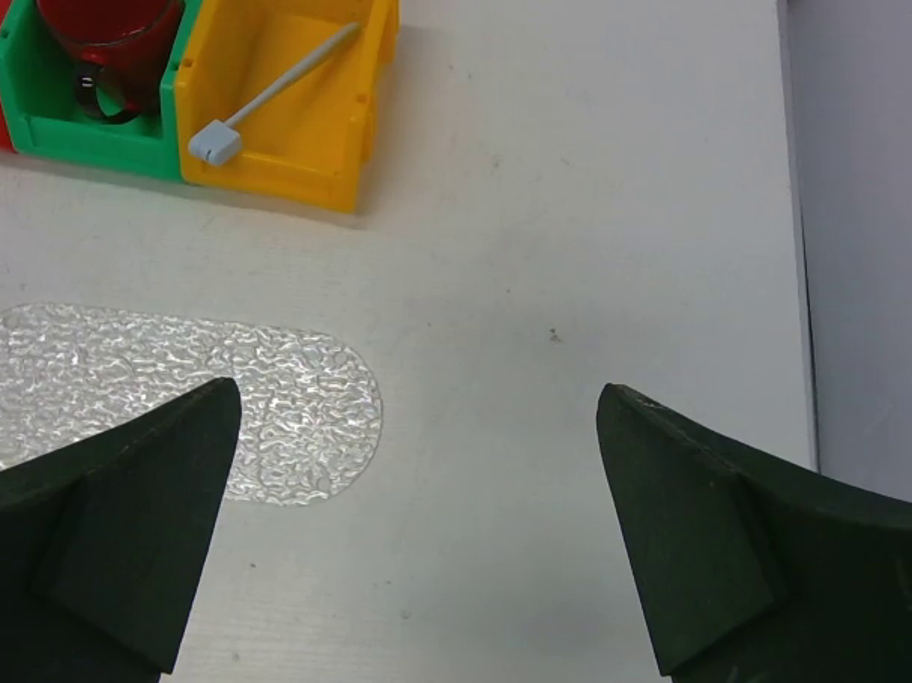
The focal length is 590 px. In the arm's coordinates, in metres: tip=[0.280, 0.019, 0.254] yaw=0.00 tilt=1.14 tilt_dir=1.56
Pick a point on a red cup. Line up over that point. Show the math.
Red cup: at (111, 14)
Going straight down, the gripper lands at: (411, 451)
Gap right in the image ≈ -0.196 m
Gap up in the image ≈ 0.268 m
Image right, in the arm's axes = (cos(yaw), sin(yaw)) = (cos(0.00), sin(0.00)) = (1.000, 0.000)
Image up, in the arm's axes = (-sin(yaw), cos(yaw)) = (0.000, 1.000)
Move = gap right * image right + gap up * image up = -0.196 * (1.000, 0.000) + 0.268 * (0.000, 1.000) = (-0.196, 0.268) m
New position = tip + move = (0.280, 0.019) + (-0.196, 0.268) = (0.084, 0.287) m
Length of the move = sqrt((-0.196)^2 + 0.268^2) = 0.332 m
Lined up to begin with (within 0.02 m)? 0.332 >= 0.02, so no
